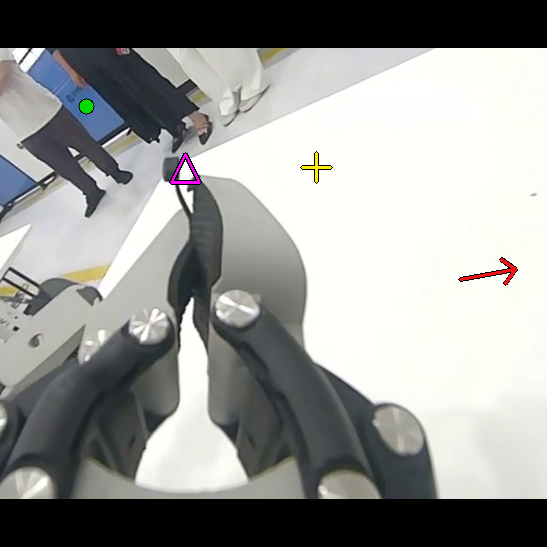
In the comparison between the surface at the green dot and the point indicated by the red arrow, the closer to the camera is the point indicated by the red arrow.
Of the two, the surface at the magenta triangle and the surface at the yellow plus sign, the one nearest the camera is the surface at the yellow plus sign.
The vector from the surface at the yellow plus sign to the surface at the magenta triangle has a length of twenty-nine centimetres.
